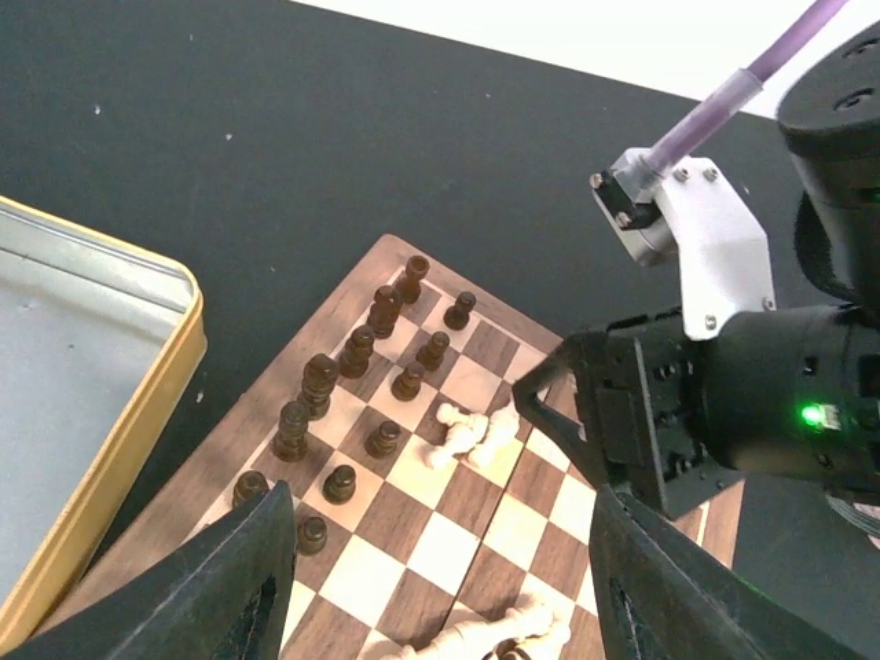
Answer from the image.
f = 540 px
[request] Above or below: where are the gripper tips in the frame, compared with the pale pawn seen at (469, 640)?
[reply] Above.
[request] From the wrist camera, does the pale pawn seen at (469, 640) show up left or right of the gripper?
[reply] right
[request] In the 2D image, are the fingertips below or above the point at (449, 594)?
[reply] Above.
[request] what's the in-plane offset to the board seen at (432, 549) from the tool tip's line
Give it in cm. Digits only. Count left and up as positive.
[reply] 0.7, -14.0
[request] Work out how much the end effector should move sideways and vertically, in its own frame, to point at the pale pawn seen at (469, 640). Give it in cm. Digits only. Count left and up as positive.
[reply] -1.0, -15.4
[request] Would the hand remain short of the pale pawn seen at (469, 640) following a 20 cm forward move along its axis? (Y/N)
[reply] N.
